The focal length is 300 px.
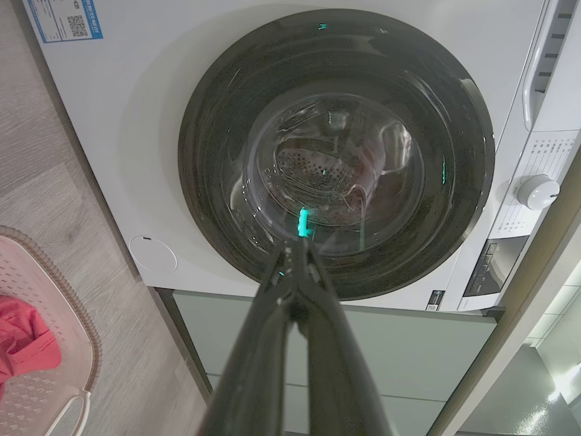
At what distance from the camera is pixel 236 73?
1.280 feet

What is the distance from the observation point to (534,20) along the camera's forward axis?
31.0cm

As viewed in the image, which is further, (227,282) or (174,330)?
(174,330)

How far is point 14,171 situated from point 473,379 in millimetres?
1087

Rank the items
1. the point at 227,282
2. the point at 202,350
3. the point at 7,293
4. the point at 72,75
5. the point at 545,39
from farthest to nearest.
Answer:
the point at 202,350
the point at 227,282
the point at 72,75
the point at 7,293
the point at 545,39

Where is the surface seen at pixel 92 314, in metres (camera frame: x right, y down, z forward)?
(-0.406, 0.199, 0.623)

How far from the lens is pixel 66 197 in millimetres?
548

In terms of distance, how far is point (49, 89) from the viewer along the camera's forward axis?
19.58 inches

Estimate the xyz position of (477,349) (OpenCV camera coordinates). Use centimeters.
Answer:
(44.4, 31.2, 68.3)

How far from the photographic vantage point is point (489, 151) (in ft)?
1.25

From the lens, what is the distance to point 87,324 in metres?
0.43

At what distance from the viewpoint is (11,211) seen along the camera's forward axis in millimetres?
455

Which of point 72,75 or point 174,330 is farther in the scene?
point 174,330

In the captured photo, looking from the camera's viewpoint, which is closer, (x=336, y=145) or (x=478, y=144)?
(x=478, y=144)

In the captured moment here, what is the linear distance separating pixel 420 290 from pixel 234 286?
1.300 ft

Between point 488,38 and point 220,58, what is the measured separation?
33.0 cm

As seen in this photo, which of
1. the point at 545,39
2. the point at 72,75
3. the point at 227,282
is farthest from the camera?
the point at 227,282

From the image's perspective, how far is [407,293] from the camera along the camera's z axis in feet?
1.96

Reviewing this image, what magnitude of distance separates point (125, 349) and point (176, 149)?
1.744 ft

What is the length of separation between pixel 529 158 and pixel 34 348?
2.399 ft

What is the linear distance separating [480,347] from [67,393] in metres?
0.81

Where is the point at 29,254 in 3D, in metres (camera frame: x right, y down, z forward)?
(-0.306, 0.043, 0.352)

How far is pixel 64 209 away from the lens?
0.55 meters
